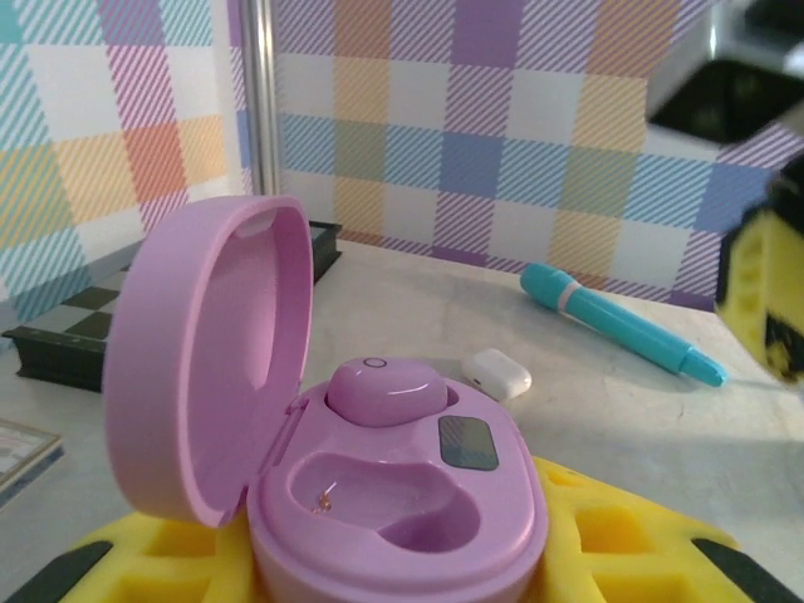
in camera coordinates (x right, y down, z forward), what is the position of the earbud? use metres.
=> (-0.003, 0.015, 0.081)
